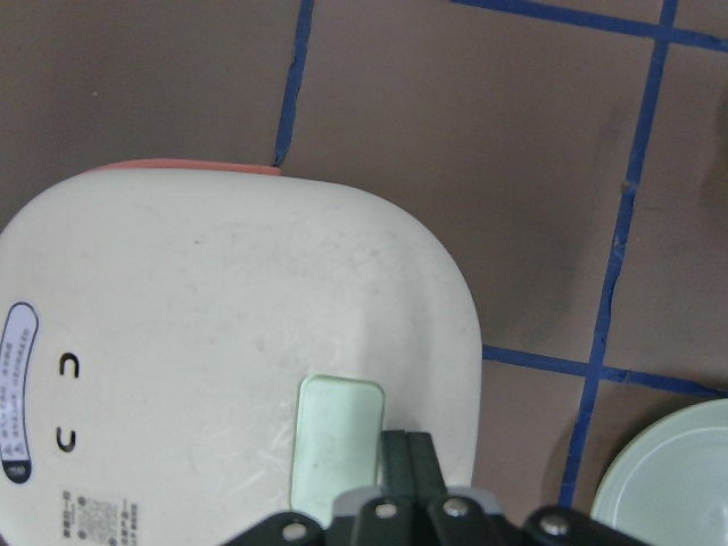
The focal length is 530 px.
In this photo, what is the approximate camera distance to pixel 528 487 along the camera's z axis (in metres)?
0.382

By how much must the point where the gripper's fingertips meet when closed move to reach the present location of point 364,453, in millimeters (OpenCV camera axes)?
(-13, 2, 18)

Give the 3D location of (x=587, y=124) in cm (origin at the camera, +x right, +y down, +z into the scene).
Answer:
(15.0, -10.1, 36.5)

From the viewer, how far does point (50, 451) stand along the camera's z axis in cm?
18.9

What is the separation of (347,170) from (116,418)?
23.0cm

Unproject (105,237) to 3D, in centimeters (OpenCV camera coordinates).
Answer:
(-9.8, -1.2, 19.4)

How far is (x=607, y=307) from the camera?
14.69 inches

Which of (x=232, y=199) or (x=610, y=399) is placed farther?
(x=610, y=399)

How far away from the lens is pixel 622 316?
373 millimetres

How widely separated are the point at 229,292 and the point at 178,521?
0.082m

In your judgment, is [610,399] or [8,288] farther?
[610,399]

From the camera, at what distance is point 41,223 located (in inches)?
7.90

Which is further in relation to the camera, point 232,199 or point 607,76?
point 607,76

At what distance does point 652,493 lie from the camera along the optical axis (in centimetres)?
37.1

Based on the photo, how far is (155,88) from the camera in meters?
0.362

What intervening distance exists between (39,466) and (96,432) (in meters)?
0.025

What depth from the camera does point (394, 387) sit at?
0.182 meters

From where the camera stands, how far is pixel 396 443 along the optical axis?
5.91 inches

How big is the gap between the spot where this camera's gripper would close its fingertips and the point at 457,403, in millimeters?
36

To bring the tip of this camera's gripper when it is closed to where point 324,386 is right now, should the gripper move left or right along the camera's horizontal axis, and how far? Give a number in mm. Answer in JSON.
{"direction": "left", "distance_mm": 27}

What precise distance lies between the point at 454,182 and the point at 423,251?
189mm

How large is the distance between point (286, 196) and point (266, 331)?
0.165 feet

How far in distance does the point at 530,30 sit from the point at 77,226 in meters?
0.312

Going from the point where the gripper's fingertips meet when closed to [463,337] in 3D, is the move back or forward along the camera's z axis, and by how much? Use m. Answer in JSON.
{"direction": "forward", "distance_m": 0.030}

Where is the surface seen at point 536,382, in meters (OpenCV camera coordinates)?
(0.118, 0.081, 0.376)
